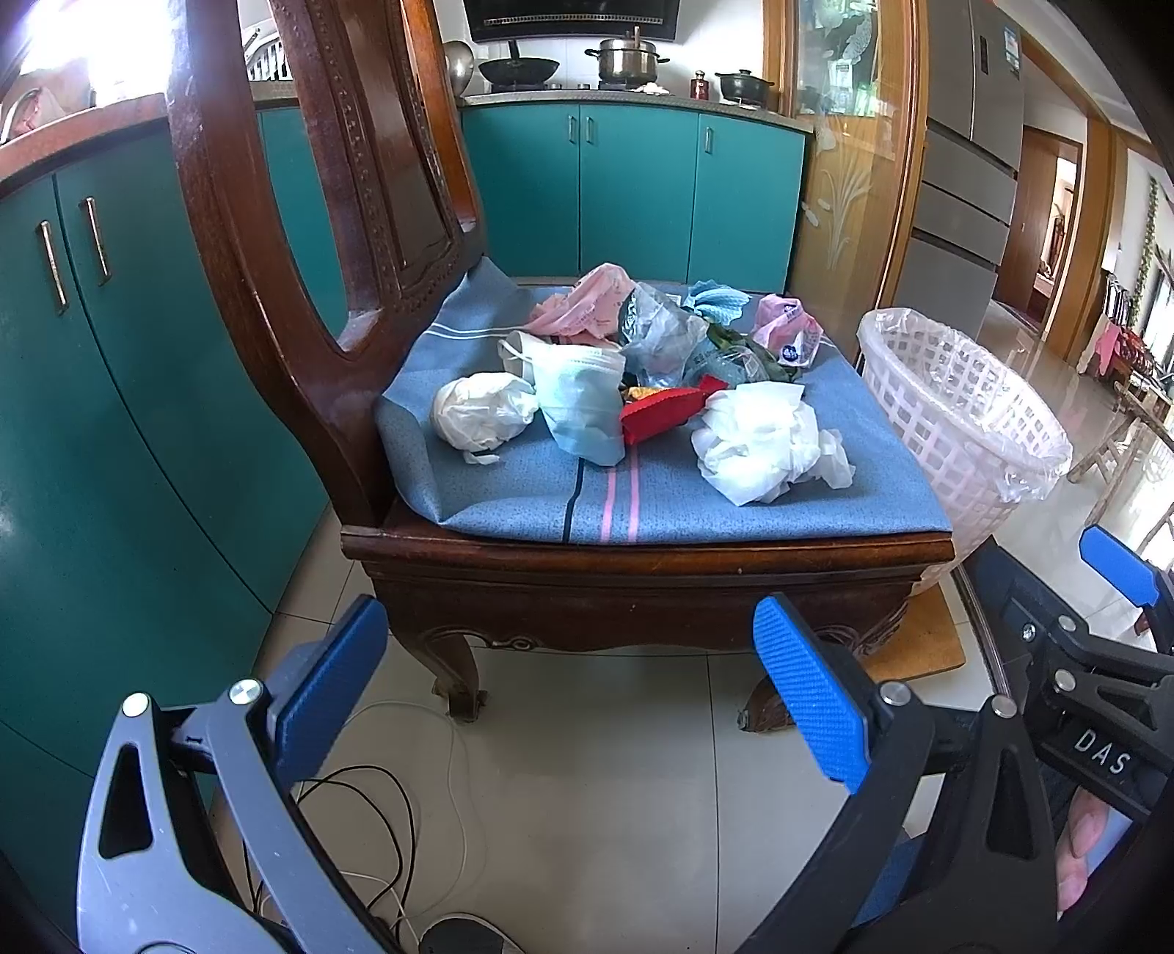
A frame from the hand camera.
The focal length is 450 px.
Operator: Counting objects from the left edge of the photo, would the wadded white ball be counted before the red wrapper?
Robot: yes
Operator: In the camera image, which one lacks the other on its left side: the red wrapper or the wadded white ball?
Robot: the wadded white ball
